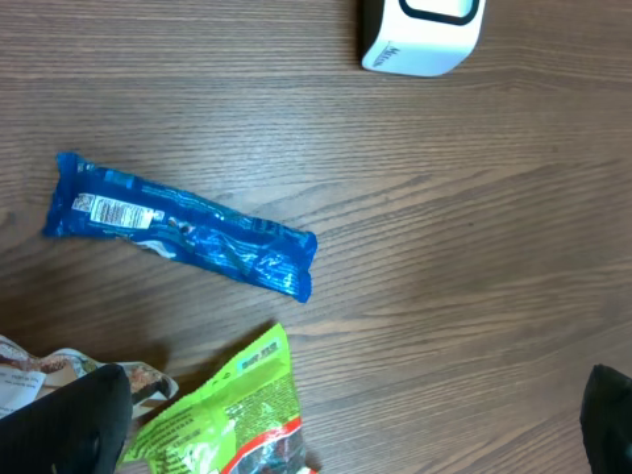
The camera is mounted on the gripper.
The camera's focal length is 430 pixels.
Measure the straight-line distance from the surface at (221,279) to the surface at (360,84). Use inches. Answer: 8.1 inches
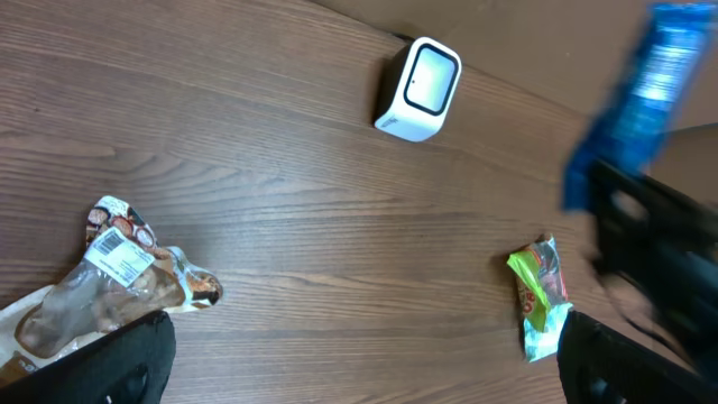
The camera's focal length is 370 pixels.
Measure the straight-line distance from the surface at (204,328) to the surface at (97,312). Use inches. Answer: 4.4 inches
